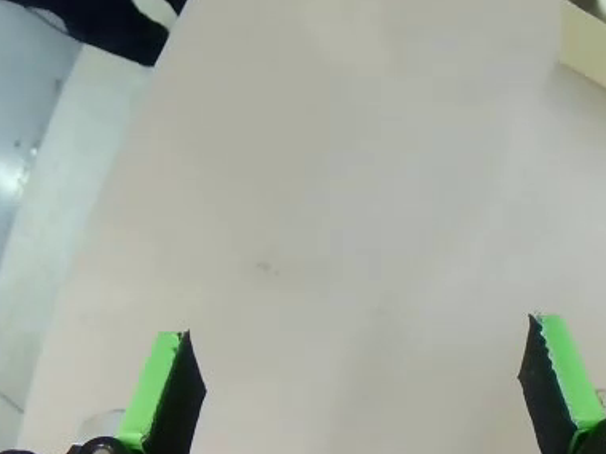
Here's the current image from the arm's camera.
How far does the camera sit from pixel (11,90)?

1.882 m

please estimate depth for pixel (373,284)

0.390 m

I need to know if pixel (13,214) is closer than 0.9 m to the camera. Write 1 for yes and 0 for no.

0

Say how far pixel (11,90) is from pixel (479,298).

1.994 m

